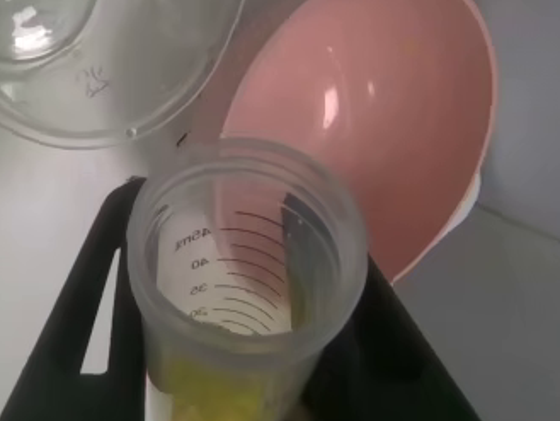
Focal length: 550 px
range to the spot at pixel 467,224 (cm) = 48
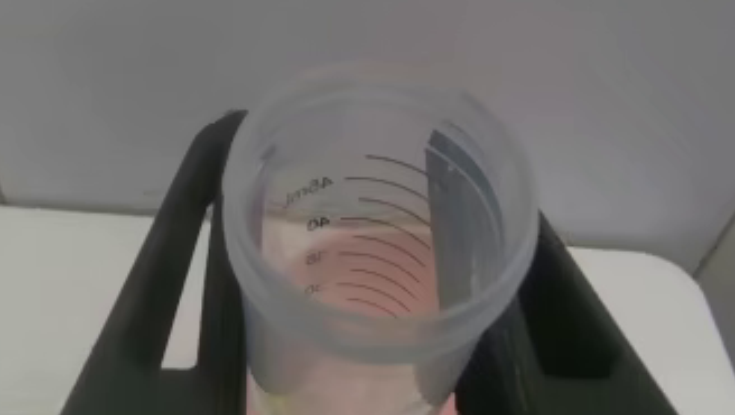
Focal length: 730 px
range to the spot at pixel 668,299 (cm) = 40
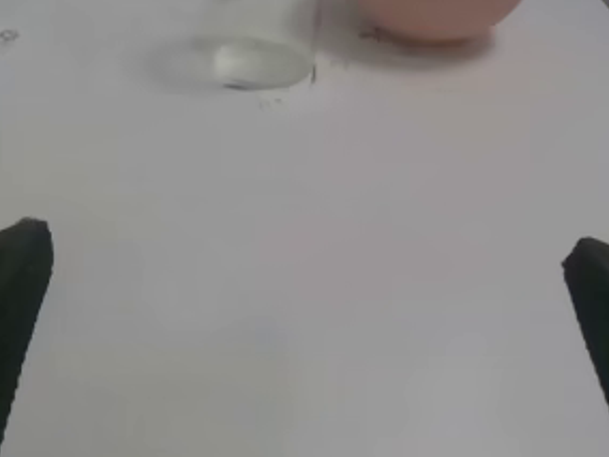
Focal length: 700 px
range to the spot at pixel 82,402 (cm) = 25
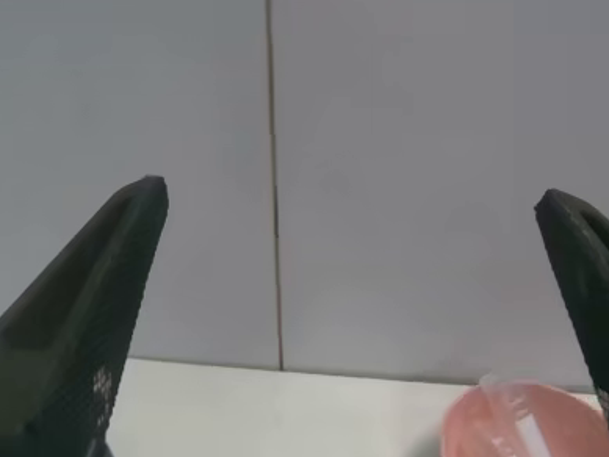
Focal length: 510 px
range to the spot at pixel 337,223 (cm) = 45
